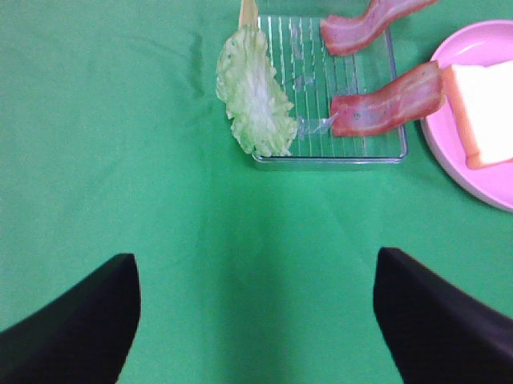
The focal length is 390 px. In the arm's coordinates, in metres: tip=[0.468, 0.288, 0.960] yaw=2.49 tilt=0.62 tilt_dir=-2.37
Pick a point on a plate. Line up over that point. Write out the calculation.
Plate: pixel (483, 43)
Spot straight below the gripper: (219, 275)
Error right in the image: about 0.272 m
Error up in the image: about 0.245 m
Image right, in the arm's axes = (cos(yaw), sin(yaw)) = (cos(2.49), sin(2.49)) = (-0.795, 0.606)
Image up, in the arm's axes = (-sin(yaw), cos(yaw)) = (-0.606, -0.795)
Move = error right * image right + error up * image up = 0.272 * (-0.795, 0.606) + 0.245 * (-0.606, -0.795) = (-0.365, -0.030) m
New position = tip + move = (0.468, 0.288) + (-0.365, -0.030) = (0.103, 0.258) m
Length of the move = sqrt((-0.365)^2 + (-0.030)^2) = 0.366 m
Lined up already (within 0.02 m)? 0.366 >= 0.02, so no
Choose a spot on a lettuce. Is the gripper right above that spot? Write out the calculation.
Lettuce: pixel (259, 106)
Spot straight below the gripper: (219, 275)
Error right in the image: about 0.026 m
Error up in the image: about 0.139 m
Image right, in the arm's axes = (cos(yaw), sin(yaw)) = (cos(2.49), sin(2.49)) = (-0.795, 0.606)
Image up, in the arm's axes = (-sin(yaw), cos(yaw)) = (-0.606, -0.795)
Move = error right * image right + error up * image up = 0.026 * (-0.795, 0.606) + 0.139 * (-0.606, -0.795) = (-0.105, -0.095) m
New position = tip + move = (0.468, 0.288) + (-0.105, -0.095) = (0.363, 0.193) m
Length of the move = sqrt((-0.105)^2 + (-0.095)^2) = 0.142 m
Lined up (within 0.02 m)? 0.142 >= 0.02, so no
